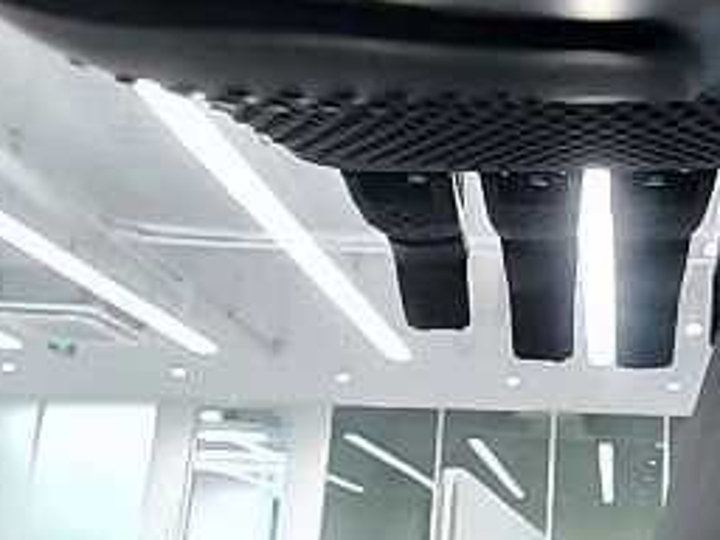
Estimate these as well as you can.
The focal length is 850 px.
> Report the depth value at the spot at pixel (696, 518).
About 6.9cm.
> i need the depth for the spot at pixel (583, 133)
About 7.7cm.
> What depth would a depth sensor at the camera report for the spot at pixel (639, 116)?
About 6.9cm.
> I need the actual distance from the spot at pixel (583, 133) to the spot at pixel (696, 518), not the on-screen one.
About 3.6cm.
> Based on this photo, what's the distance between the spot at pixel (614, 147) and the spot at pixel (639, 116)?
About 0.8cm.
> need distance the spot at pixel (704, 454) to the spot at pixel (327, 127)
About 4.5cm.
